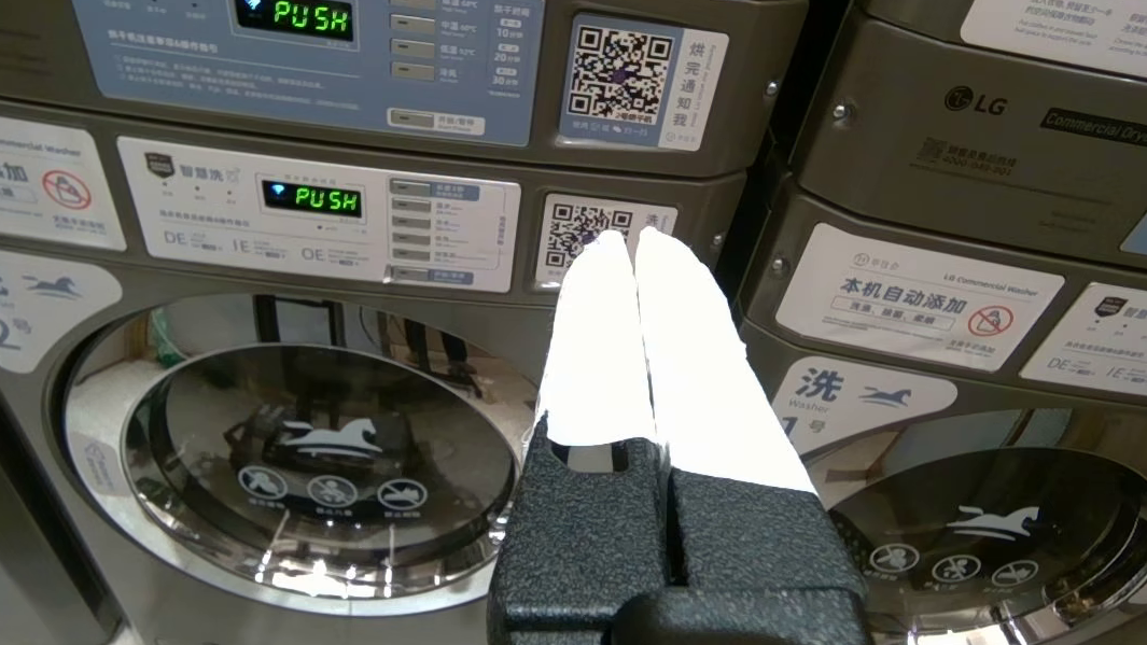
the QR sticker located at column 621, row 59 distance to camera	17.7 in
